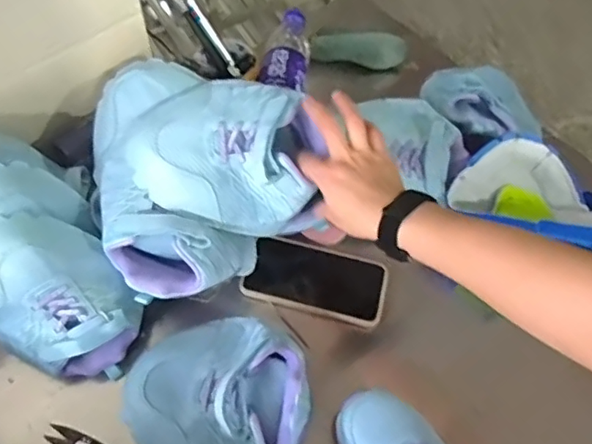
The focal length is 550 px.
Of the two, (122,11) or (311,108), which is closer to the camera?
(311,108)

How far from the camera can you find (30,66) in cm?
61.1

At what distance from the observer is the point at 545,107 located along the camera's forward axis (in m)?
1.911

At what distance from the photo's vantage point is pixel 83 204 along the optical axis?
587 millimetres

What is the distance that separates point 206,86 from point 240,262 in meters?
0.194

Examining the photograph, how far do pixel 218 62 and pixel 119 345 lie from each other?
389mm

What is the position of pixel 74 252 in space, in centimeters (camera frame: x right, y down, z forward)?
(-21.6, 3.0, 53.9)

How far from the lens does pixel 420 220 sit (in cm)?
44.8

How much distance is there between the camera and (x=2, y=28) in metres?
0.564

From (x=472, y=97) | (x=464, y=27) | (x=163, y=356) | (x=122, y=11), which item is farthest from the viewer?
(x=464, y=27)

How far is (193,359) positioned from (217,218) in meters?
0.147

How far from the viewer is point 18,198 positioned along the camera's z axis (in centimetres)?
52.0

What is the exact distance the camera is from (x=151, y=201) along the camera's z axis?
21.62 inches

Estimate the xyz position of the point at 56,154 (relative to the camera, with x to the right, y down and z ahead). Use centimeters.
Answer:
(-27.2, -7.6, 62.8)

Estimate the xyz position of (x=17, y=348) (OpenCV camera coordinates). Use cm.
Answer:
(-27.6, 12.6, 54.7)

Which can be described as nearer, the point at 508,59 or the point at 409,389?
the point at 409,389

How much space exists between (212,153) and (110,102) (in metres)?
0.149

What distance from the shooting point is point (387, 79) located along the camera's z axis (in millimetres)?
842

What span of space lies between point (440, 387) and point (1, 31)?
600 millimetres

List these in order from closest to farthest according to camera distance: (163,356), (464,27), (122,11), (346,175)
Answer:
(346,175) < (163,356) < (122,11) < (464,27)

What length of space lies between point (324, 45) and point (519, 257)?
50.4 centimetres

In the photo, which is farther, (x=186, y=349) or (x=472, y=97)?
(x=472, y=97)

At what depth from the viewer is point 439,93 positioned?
29.10 inches
